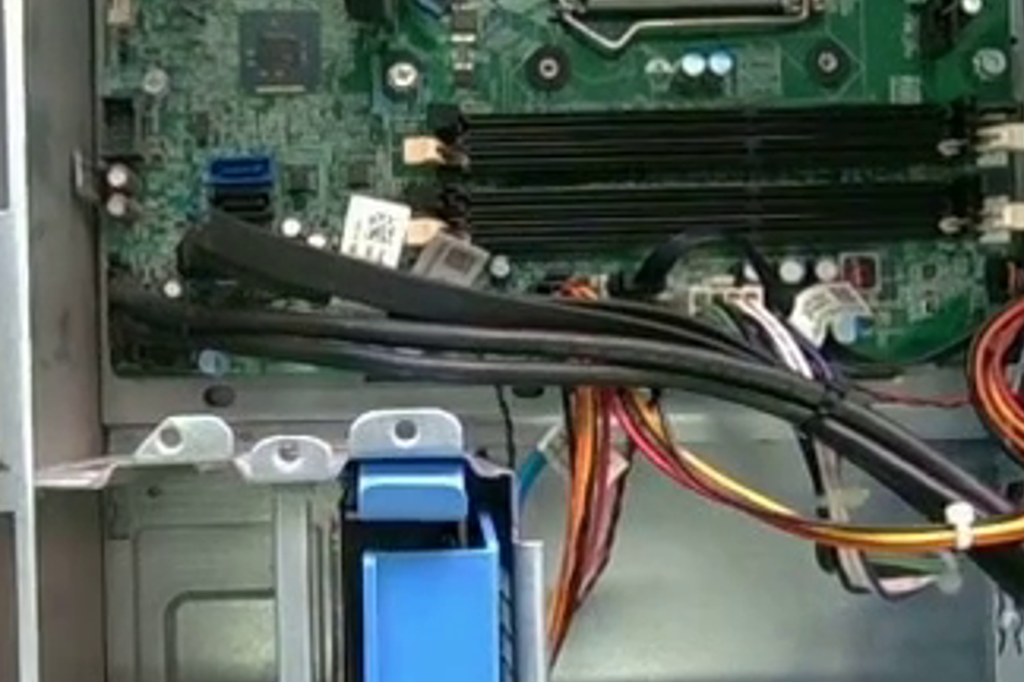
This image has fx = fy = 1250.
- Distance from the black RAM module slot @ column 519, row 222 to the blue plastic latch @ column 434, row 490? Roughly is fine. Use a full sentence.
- Measured in 3D, the distance from the blue plastic latch @ column 434, row 490 to the black RAM module slot @ column 519, row 222 is 151 millimeters.
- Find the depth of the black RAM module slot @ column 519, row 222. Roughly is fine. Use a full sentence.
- The camera is separated from the black RAM module slot @ column 519, row 222 by 323 millimeters.
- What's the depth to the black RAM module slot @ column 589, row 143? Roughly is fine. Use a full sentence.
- The distance between the lens and the black RAM module slot @ column 589, row 143 is 326 millimeters.
